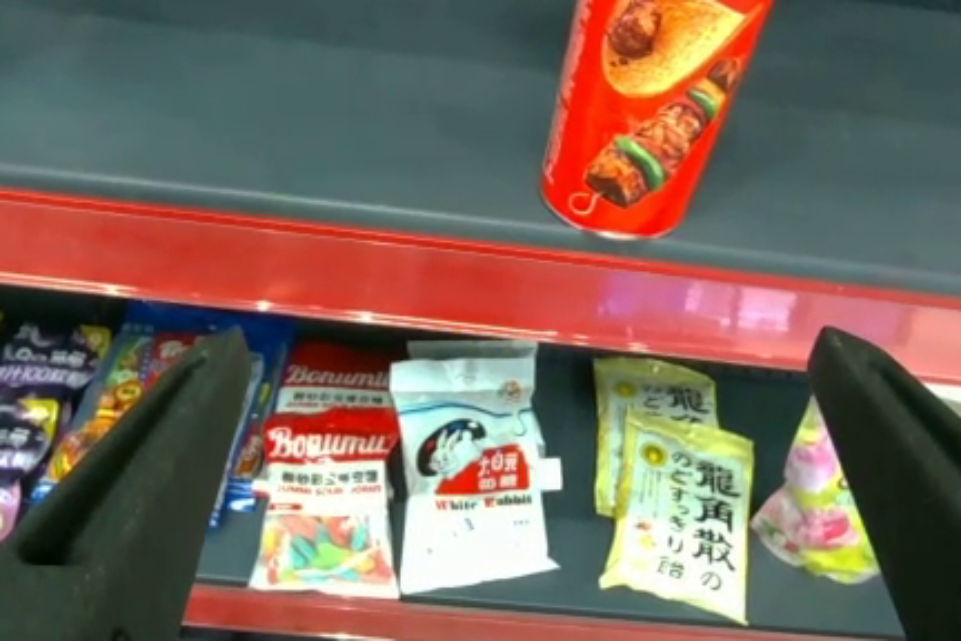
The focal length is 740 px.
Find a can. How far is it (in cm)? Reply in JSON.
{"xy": [661, 30], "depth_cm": 24.4}
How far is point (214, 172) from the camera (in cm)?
31.6
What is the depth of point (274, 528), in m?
0.652
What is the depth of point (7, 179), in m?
0.304
